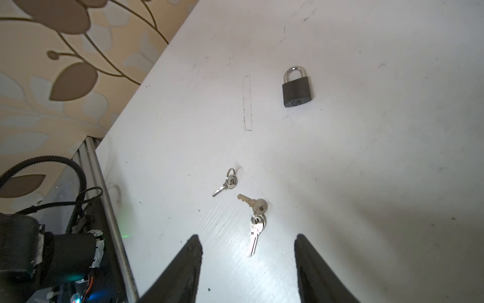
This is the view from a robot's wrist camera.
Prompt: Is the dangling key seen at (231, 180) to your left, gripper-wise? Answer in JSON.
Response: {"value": true}

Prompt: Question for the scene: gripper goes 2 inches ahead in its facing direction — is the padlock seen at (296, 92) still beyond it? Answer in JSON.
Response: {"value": true}

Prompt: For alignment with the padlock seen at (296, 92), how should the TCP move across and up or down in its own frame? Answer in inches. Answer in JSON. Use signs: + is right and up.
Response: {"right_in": 2.4, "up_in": 2.0}

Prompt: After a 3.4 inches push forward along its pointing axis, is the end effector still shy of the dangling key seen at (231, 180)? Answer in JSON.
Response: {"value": true}

